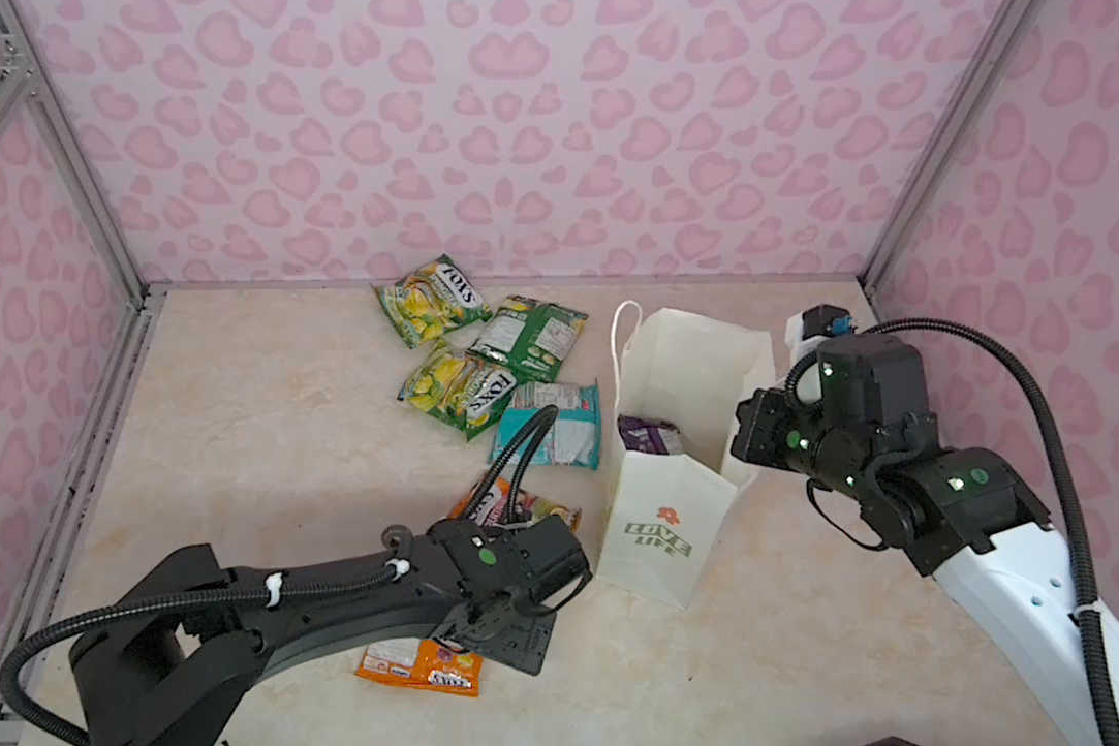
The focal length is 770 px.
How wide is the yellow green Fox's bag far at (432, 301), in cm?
14.2
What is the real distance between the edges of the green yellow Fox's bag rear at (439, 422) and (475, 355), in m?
0.107
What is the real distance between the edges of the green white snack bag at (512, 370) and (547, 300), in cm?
12.6
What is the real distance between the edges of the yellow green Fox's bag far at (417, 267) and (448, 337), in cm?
12.8
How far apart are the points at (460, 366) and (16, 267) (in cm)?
58.0
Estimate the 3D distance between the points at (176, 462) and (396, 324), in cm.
36.1
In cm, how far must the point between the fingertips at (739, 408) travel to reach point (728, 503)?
10.4
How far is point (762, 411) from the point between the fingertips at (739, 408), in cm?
10.9
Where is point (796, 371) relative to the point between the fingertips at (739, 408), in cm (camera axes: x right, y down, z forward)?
0.0, -4.1, -13.2
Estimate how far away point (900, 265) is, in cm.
121.5
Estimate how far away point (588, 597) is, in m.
0.908
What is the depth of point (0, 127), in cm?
86.9
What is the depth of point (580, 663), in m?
0.861
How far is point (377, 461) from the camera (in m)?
1.024
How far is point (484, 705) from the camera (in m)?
0.832
